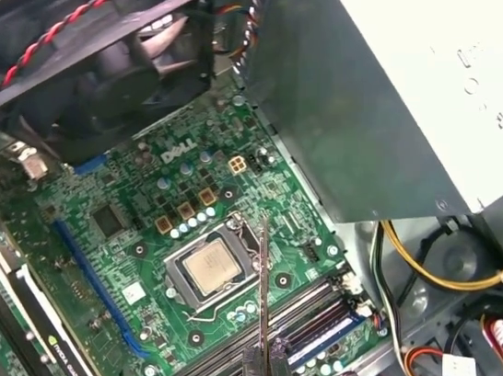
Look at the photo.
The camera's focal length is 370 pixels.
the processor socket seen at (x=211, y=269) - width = 5 cm
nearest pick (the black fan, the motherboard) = The black fan
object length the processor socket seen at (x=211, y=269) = 7 cm
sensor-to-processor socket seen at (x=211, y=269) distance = 26 cm
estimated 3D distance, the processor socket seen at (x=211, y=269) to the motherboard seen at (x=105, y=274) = 7 cm
